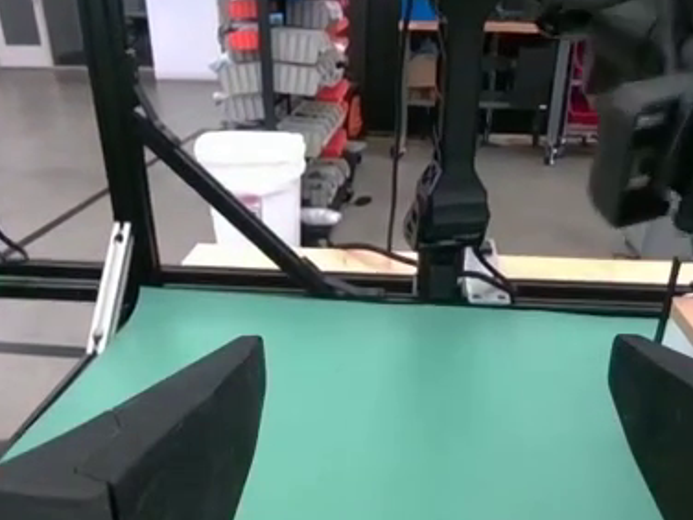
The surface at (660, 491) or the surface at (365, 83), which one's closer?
Going with the surface at (660, 491).

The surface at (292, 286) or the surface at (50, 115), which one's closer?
Going with the surface at (292, 286).

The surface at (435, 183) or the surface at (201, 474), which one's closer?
Going with the surface at (201, 474).

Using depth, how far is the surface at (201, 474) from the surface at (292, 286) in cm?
66.0 cm

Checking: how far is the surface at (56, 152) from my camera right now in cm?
The camera is 397.0 cm from the surface at (56, 152).

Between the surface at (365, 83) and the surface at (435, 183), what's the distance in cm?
roughly 335.1 cm

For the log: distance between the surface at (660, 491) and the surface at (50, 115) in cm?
~535.5 cm

